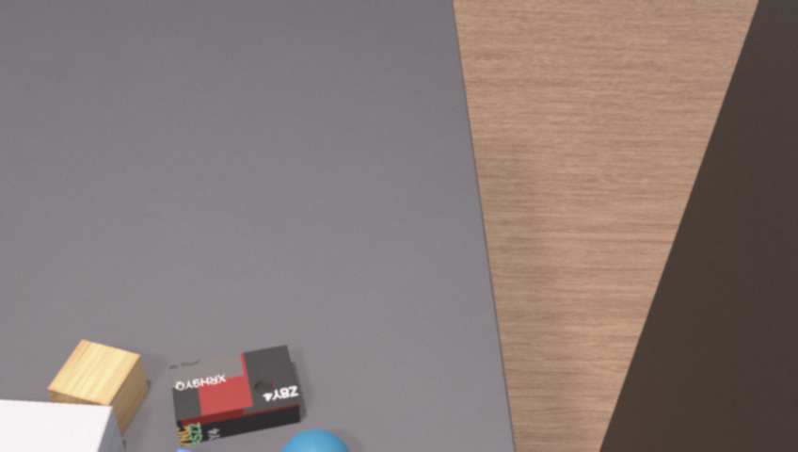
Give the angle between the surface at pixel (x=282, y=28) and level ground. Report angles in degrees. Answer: 0 deg
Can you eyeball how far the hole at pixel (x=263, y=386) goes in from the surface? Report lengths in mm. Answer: 4 mm
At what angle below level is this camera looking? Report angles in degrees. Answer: 43 deg
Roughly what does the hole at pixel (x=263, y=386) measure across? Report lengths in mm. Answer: 11 mm
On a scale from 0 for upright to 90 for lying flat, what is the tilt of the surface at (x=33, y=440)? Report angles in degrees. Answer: 90 deg
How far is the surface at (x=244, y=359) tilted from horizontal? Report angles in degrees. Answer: 0 deg
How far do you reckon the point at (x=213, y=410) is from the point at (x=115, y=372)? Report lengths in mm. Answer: 62 mm
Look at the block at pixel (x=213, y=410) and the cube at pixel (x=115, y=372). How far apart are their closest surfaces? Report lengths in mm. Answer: 16 mm
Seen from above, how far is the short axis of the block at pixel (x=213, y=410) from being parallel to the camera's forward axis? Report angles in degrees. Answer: 15 deg
